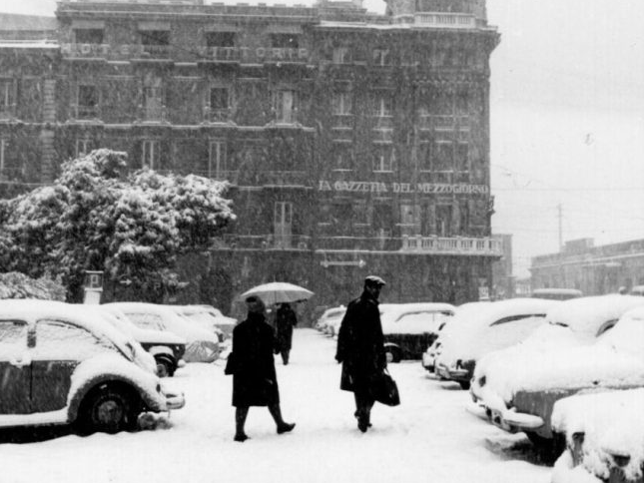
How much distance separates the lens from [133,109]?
153ft

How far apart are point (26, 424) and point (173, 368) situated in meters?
7.49

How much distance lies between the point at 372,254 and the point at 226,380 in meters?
30.8

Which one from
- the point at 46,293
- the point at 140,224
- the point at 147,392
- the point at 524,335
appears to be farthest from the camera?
the point at 140,224

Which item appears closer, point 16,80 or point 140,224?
point 140,224

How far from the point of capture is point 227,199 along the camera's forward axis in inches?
1748

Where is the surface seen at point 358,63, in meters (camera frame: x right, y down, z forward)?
(1.97, -9.44, 47.54)

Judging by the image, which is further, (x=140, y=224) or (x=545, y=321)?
(x=140, y=224)

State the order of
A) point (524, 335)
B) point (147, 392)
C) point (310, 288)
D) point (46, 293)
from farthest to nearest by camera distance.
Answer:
point (310, 288)
point (46, 293)
point (524, 335)
point (147, 392)

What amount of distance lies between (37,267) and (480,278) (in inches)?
863

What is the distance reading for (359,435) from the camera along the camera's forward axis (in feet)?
32.8

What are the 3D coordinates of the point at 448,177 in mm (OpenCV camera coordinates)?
(6679, -3389, 47133)

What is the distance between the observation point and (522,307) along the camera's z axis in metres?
14.5

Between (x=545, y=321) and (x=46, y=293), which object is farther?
(x=46, y=293)

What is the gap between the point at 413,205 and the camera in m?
47.0

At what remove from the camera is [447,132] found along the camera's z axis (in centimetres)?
4741

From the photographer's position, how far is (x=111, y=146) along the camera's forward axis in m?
46.4

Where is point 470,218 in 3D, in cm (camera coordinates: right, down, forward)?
(780, -123, 4690)

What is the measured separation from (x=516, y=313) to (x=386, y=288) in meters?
31.7

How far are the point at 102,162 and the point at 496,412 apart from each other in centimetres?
3091

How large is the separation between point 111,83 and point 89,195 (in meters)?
12.1

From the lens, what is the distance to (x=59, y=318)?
993cm

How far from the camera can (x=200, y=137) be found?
1838 inches
